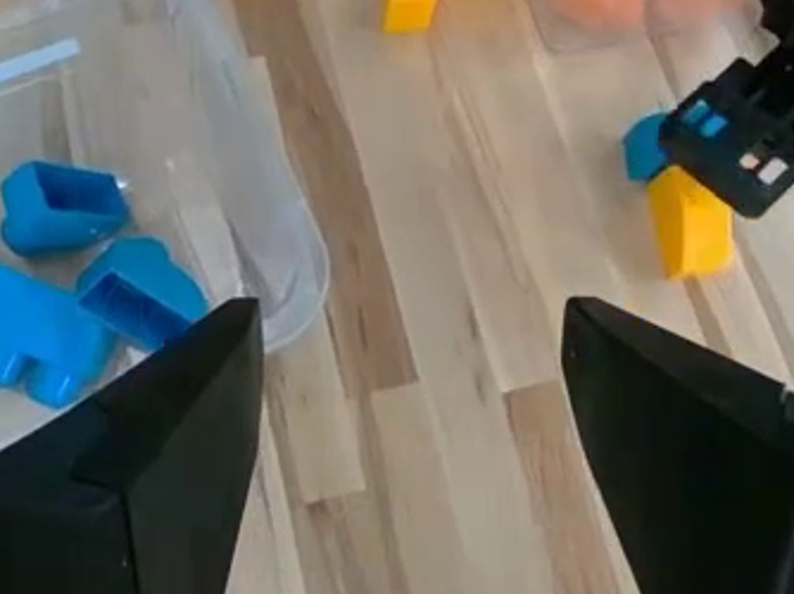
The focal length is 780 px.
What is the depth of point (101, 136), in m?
0.49
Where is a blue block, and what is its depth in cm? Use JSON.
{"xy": [62, 203], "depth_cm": 43.6}
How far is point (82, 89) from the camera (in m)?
0.50
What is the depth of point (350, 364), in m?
0.45
